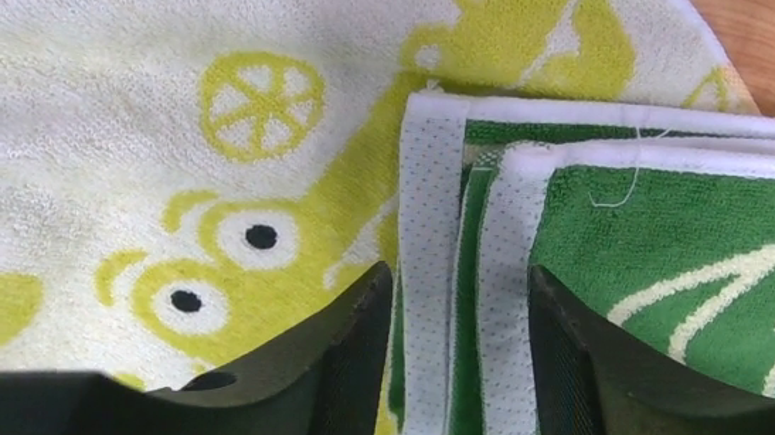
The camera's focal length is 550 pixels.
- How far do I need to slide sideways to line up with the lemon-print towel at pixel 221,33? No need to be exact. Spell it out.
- Fifty-eight millimetres left
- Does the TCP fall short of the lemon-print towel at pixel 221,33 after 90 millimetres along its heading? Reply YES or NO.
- NO
